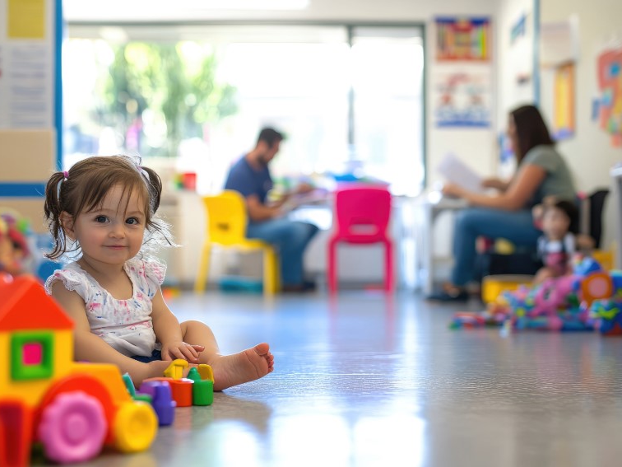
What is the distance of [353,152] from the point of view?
6.61m

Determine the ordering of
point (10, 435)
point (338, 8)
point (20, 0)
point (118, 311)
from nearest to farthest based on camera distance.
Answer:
point (10, 435), point (118, 311), point (20, 0), point (338, 8)

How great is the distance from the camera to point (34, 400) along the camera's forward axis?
3.38 feet

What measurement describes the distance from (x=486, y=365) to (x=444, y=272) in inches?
185

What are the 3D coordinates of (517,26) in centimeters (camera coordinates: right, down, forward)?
(143, -142, 577)

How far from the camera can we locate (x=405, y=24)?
6.53 metres

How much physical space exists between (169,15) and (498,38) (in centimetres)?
254

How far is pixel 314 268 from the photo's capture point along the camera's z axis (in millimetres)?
6492

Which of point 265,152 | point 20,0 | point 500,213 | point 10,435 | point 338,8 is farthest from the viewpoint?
point 338,8

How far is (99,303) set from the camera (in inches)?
59.8

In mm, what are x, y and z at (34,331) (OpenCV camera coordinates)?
(-338, 120, 1029)

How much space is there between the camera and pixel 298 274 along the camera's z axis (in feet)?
18.0

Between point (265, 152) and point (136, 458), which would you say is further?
point (265, 152)

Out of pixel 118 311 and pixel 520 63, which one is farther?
pixel 520 63

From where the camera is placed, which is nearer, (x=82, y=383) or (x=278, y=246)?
(x=82, y=383)

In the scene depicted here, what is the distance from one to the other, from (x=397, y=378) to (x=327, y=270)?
15.6 feet

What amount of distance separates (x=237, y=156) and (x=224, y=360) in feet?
17.8

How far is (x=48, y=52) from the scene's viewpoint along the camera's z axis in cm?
309

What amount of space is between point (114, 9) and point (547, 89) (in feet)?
10.9

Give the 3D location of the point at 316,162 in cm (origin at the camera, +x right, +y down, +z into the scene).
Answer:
(4, -57, 679)

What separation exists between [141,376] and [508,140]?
4.99 m

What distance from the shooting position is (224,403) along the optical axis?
1.43 meters

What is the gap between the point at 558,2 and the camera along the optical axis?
4933mm
